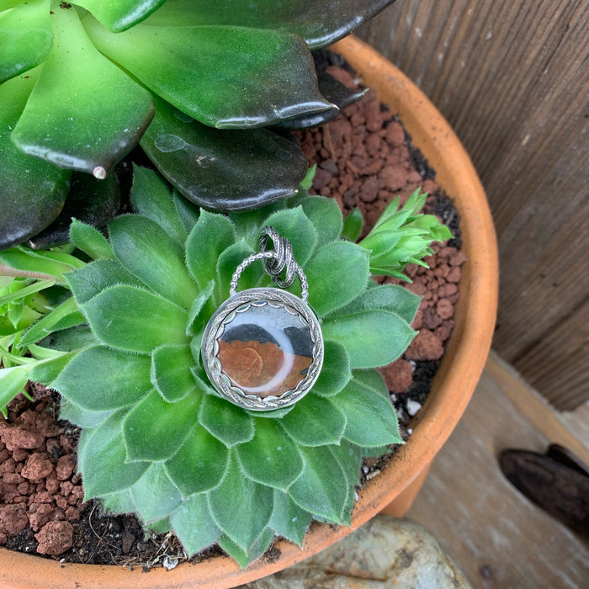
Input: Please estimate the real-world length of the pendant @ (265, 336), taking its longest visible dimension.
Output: About 4.8 centimeters.
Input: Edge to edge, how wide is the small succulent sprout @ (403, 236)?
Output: About 2.1 centimeters.
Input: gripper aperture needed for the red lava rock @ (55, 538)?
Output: About 1.0 centimeters.
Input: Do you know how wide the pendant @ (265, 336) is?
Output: About 3.2 centimeters.
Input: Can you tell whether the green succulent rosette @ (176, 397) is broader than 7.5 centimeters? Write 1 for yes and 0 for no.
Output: 1
